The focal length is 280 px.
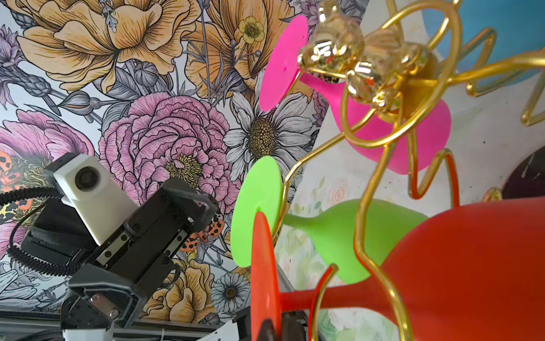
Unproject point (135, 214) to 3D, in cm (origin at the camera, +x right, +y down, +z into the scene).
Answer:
(-14.0, 4.3, 28.4)

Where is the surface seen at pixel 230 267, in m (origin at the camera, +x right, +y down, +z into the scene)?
(-0.123, 0.271, 0.817)

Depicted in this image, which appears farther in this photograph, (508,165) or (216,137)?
(216,137)

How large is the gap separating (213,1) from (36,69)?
0.386 metres

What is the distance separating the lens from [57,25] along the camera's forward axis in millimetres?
562

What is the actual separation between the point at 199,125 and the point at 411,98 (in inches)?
24.72

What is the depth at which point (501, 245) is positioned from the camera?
0.373 feet

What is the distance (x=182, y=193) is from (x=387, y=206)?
0.197 metres

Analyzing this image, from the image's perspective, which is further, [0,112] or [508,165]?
[0,112]

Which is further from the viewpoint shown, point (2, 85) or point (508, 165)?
point (2, 85)

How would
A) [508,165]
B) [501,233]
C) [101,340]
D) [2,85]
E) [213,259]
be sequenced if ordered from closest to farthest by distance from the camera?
[501,233] → [508,165] → [101,340] → [2,85] → [213,259]

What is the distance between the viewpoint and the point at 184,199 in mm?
305

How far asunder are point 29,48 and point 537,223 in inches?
30.60

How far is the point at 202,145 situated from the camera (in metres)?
0.712

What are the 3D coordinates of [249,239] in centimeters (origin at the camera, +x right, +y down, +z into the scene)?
(-1.6, 4.5, 18.9)

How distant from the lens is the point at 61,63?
1.897 ft

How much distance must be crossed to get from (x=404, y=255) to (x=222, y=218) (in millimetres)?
683

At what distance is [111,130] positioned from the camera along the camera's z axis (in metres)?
0.635

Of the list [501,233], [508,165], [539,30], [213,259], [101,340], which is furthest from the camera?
[213,259]

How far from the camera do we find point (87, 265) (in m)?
0.247

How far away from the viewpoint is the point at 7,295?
64.2 cm

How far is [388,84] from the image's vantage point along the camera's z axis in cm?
12.4

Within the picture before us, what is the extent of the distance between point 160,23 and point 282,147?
405 millimetres
